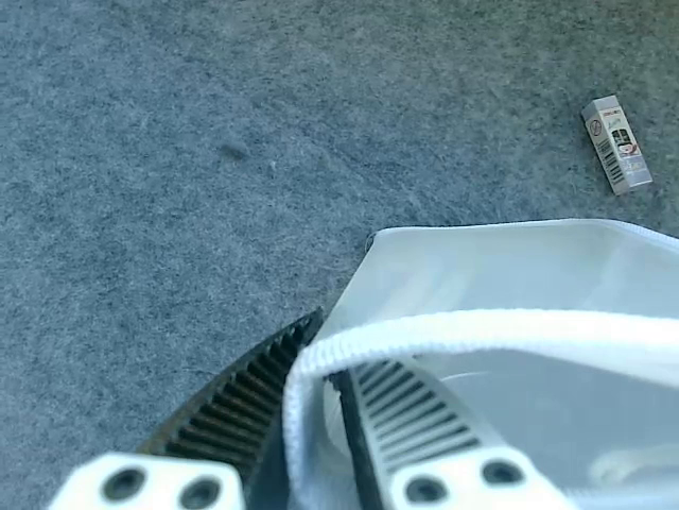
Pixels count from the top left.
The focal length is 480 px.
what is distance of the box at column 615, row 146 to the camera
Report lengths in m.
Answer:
It's about 0.285m away.
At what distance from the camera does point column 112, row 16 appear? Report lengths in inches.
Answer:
I'd estimate 12.5in.
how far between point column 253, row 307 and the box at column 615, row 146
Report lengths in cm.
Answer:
23.3cm
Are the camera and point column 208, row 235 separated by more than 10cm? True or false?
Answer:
true
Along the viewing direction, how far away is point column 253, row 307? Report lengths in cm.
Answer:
The camera is 27.4cm from point column 253, row 307.
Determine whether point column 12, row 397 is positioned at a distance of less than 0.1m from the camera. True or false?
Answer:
false
